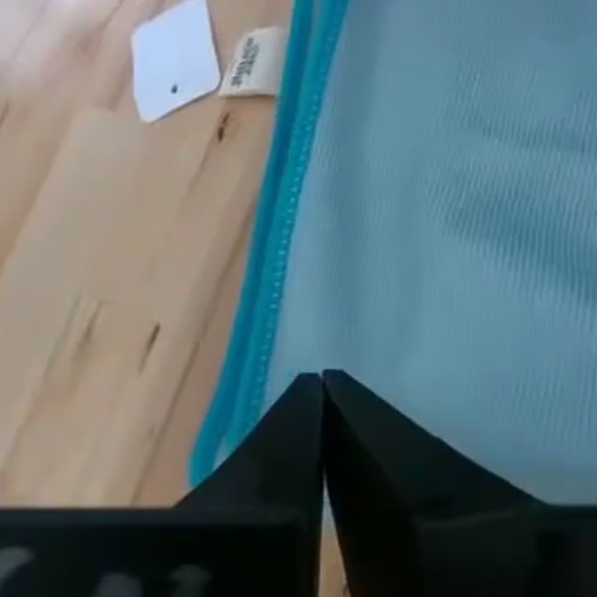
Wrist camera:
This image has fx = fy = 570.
finger alignment to the white paper tag at (253,75):
left 1.4 cm and up 6.1 cm
the blue cloth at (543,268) separation from fingertips:
6.9 cm
the white paper tag at (253,75) camera distance:
19.2 cm
